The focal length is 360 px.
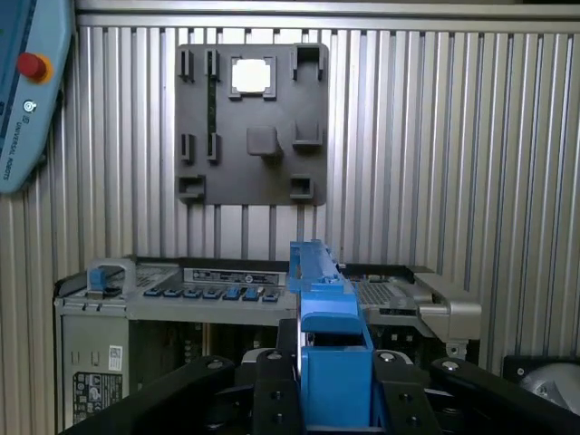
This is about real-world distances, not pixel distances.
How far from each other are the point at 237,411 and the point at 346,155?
16.90 inches

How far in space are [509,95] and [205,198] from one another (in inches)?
17.50

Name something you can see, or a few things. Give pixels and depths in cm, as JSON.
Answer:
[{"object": "teach pendant", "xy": [28, 81], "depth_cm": 46.5}]

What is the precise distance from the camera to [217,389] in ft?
0.341

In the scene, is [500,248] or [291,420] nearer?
[291,420]

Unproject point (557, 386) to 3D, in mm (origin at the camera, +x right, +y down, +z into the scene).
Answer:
(359, 220, 476)

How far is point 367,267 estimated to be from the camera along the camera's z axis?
484mm

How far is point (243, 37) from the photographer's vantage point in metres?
0.492

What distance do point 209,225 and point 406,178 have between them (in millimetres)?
281

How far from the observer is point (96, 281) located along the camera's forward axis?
0.349 meters

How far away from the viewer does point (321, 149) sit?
489 mm

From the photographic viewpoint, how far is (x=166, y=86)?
0.495 meters

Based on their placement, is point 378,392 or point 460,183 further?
point 460,183

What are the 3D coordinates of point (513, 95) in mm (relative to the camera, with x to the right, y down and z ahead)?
(308, -175, 490)

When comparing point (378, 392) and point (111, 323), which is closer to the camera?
point (378, 392)

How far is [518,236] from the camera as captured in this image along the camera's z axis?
497 mm

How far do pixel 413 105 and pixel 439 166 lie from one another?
0.299ft

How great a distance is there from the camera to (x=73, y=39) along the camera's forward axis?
1.626 ft
